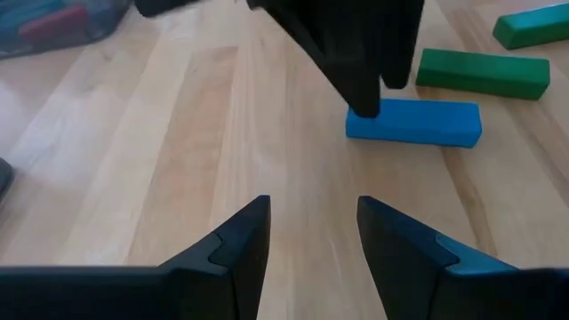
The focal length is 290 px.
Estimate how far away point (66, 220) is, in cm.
18.7
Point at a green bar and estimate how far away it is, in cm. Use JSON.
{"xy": [512, 76], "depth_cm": 17.9}
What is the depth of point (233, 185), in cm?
18.3
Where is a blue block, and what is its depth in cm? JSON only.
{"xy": [418, 121], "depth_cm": 17.1}
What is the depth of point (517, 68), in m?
0.182
